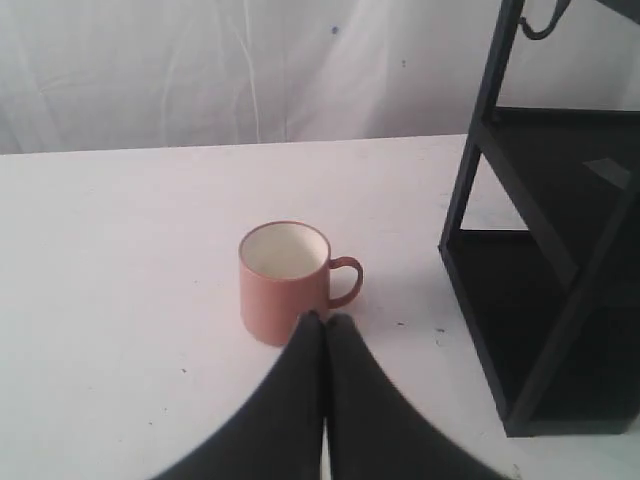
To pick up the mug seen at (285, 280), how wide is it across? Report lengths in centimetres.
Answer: roughly 10.2 centimetres
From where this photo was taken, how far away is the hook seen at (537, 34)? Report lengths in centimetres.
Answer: roughly 35.4 centimetres
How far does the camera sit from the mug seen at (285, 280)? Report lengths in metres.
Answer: roughly 0.401 metres
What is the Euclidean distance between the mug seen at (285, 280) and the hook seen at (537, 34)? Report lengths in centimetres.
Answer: roughly 26.2 centimetres
